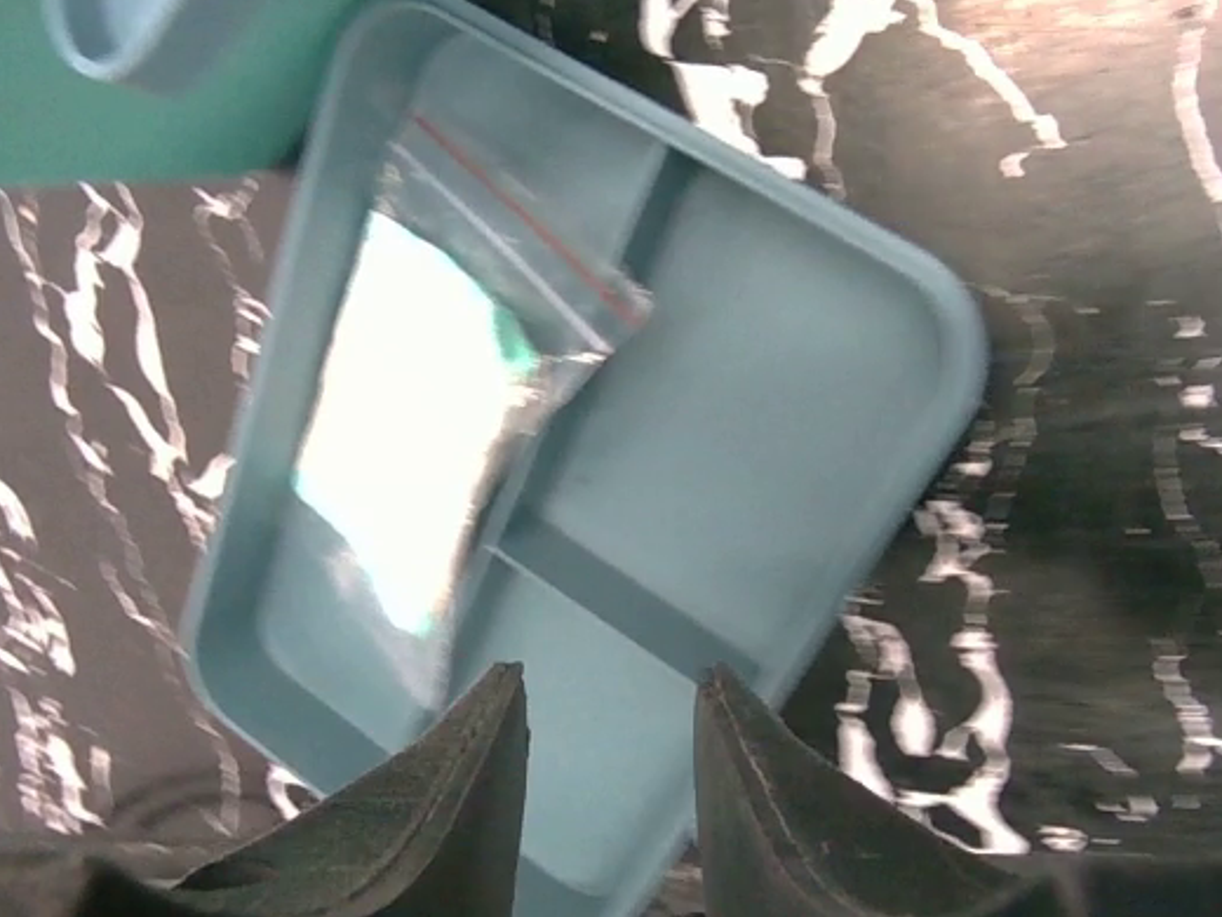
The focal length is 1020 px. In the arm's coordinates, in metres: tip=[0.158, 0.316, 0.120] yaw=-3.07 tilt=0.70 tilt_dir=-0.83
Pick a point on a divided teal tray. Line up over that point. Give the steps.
Divided teal tray: at (703, 499)
Spot straight below the gripper: (813, 502)
Offset right in the image ≈ -0.026 m
Offset up in the image ≈ -0.002 m
Image right, in the arm's axes = (cos(yaw), sin(yaw)) = (cos(-3.07), sin(-3.07)) = (-0.997, -0.072)
Image up, in the arm's axes = (-sin(yaw), cos(yaw)) = (0.072, -0.997)
Move = offset right × image right + offset up × image up = -0.026 × (-0.997, -0.072) + (-0.002) × (0.072, -0.997) = (0.026, 0.004) m
Target = tip + move = (0.158, 0.316) + (0.026, 0.004) = (0.184, 0.320) m
Length of the move = √(0.026² + 0.004²) = 0.026 m
Lined up before the move (within 0.02 m)? 0.026 ≥ 0.02, so no
